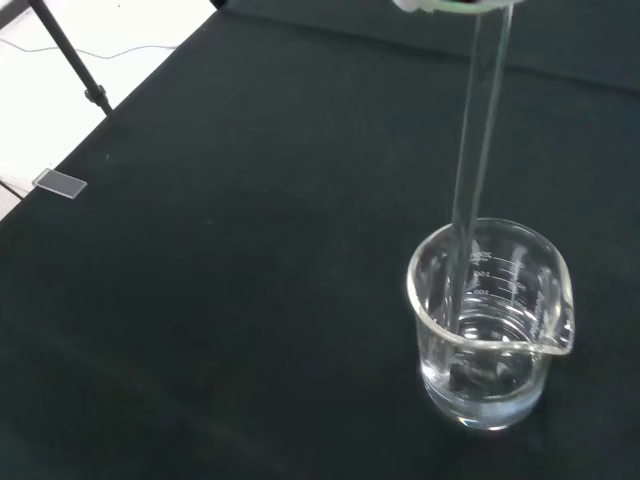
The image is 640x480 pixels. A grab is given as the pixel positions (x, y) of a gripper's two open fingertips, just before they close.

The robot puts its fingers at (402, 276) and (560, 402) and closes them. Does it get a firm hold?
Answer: Yes

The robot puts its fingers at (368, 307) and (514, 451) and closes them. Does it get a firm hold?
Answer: No

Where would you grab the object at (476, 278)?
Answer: [[386, 300], [590, 323]]

